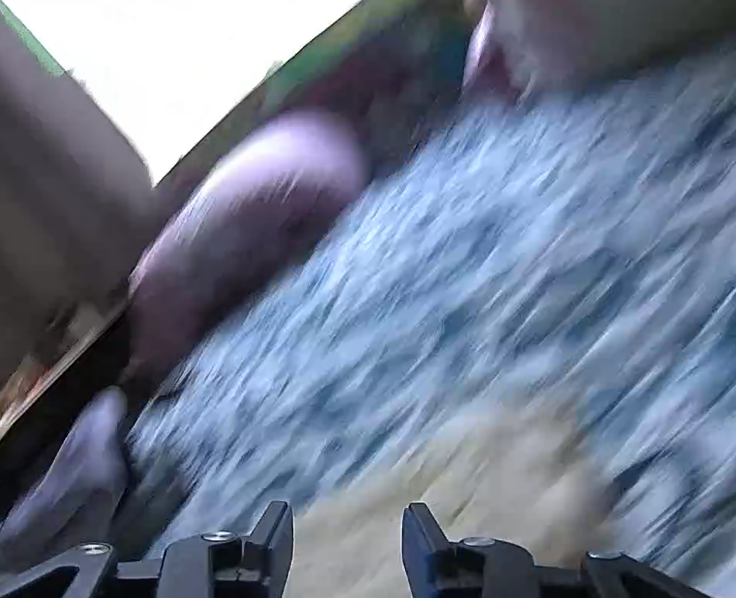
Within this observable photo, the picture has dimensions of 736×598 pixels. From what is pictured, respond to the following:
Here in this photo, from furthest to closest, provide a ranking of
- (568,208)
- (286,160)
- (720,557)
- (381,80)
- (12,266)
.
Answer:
(12,266), (381,80), (286,160), (568,208), (720,557)

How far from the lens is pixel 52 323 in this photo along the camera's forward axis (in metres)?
2.00

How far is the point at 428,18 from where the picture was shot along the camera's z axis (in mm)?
1408

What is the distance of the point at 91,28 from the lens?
1572 mm

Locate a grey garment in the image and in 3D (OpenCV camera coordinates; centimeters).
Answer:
(73, 475), at (-23.4, 13.4, 39.7)

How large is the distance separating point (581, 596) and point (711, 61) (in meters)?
0.57

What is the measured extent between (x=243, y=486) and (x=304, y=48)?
1.37 metres

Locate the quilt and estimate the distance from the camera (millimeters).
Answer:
(623, 289), 270 millimeters

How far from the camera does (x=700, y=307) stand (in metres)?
0.22

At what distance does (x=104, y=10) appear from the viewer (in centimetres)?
155.0

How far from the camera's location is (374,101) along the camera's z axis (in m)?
1.54

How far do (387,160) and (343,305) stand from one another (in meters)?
1.03

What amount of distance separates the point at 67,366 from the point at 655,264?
1.64m

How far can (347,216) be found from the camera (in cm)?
115.5

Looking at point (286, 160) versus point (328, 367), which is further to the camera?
point (286, 160)

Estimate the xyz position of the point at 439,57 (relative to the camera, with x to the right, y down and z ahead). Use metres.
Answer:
(0.195, -0.660, 1.460)

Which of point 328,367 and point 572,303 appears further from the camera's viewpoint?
point 328,367

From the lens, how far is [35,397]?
1.37 meters

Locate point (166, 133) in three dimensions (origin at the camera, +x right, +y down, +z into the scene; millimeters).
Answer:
(-624, -538, 1694)
